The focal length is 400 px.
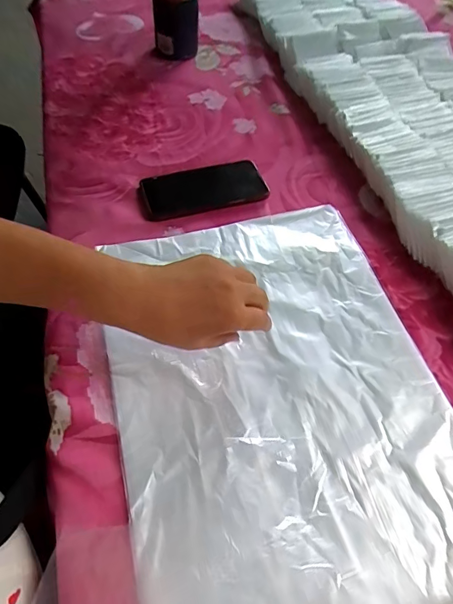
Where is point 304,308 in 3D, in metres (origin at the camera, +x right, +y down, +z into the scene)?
(0.086, 0.008, 0.448)

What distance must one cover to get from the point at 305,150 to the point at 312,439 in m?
0.433

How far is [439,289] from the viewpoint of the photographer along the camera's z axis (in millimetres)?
472

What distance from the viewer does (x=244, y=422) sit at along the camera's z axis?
1.232 ft

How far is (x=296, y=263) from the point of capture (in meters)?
0.479

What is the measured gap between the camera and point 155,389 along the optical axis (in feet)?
1.278

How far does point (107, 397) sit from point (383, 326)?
0.967 ft

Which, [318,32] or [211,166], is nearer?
[211,166]

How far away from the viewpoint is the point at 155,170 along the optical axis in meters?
0.570

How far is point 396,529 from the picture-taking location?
1.082 ft

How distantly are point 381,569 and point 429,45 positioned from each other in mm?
758

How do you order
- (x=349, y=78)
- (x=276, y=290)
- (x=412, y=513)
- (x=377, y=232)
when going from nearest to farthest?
(x=412, y=513) < (x=276, y=290) < (x=377, y=232) < (x=349, y=78)

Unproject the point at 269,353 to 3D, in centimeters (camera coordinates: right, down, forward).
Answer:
(4.4, 5.3, 41.4)

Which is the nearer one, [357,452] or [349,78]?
[357,452]

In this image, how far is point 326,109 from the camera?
2.010ft

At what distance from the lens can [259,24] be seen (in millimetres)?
745

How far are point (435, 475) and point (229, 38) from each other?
736 mm

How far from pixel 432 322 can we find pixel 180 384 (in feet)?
0.928

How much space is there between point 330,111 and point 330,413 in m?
0.455

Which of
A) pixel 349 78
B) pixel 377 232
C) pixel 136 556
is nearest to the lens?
pixel 136 556

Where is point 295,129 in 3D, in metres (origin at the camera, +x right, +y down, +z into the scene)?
(0.107, -0.269, 0.632)

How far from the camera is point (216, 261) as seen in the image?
334 mm
